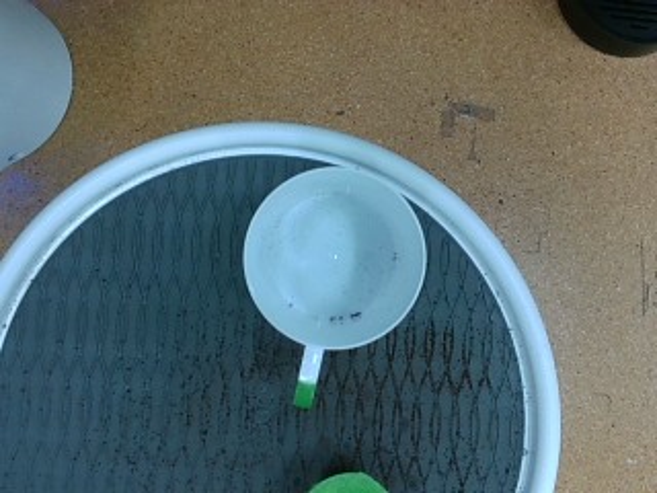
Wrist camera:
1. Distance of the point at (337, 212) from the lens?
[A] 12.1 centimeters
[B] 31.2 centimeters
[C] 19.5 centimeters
B
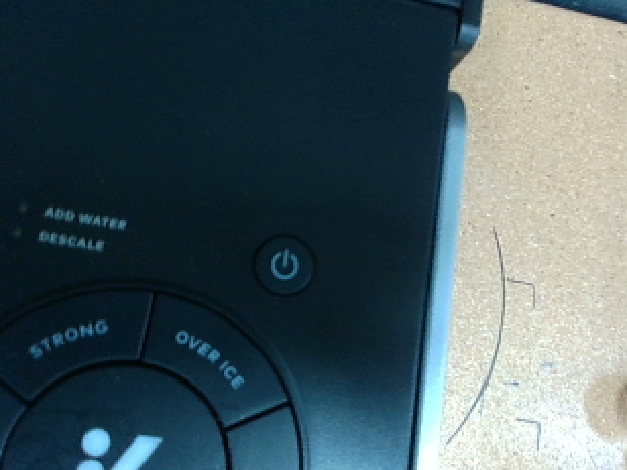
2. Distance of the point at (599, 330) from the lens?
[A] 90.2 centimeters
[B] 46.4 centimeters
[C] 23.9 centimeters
B
